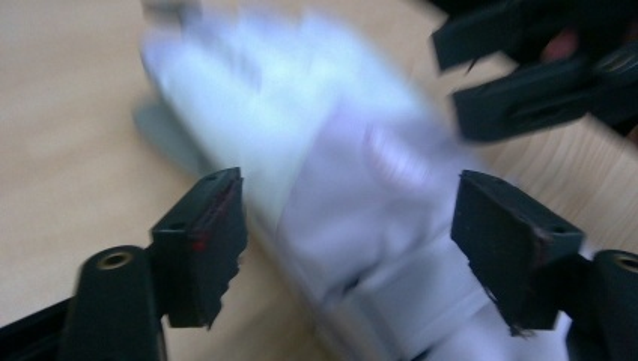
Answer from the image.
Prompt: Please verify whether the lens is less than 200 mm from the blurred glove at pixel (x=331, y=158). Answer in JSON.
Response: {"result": true}

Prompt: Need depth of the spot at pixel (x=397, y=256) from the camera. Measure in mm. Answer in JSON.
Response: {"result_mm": 103}

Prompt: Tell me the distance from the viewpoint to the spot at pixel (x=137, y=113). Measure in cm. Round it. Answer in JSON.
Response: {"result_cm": 20}

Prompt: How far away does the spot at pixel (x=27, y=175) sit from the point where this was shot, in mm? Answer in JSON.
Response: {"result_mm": 173}

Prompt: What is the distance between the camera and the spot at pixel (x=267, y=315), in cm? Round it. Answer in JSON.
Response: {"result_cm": 16}

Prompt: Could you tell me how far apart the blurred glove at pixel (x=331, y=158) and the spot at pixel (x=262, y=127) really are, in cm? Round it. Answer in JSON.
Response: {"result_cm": 3}

